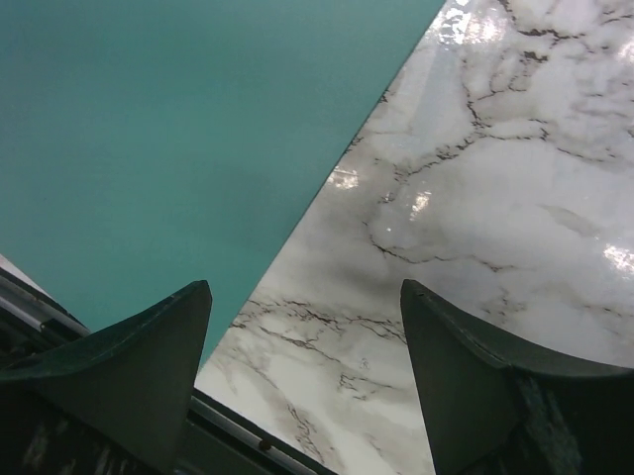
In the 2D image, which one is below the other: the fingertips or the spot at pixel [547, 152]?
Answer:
The fingertips.
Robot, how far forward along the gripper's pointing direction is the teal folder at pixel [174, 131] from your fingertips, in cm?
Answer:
8.1 centimeters.
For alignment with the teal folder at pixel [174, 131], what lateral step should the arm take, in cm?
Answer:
Left: 6.4 centimeters.
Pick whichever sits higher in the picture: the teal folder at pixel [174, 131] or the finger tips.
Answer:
The teal folder at pixel [174, 131].
